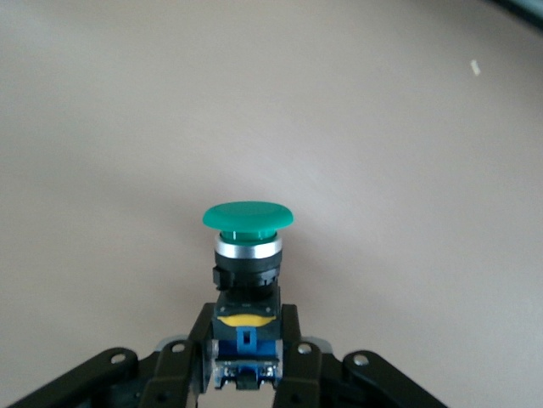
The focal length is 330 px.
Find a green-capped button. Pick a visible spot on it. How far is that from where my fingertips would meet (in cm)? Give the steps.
Where the fingertips would meet: at (252, 325), depth: about 16.4 cm
Green-capped button: at (246, 223), depth: about 13.8 cm
Ahead = object depth - fingertip depth = 13.8 - 16.4 = -2.6 cm
Right of the fingertips: about -0.1 cm
Down from the fingertips: about -5.2 cm
Straight-line distance = sqrt(ahead^2 + right^2 + down^2) = sqrt((-2.6)^2 + (-0.1)^2 + (-5.2)^2) = 5.8 cm
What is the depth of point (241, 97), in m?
0.307
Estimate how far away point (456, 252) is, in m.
0.307
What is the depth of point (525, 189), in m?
0.305
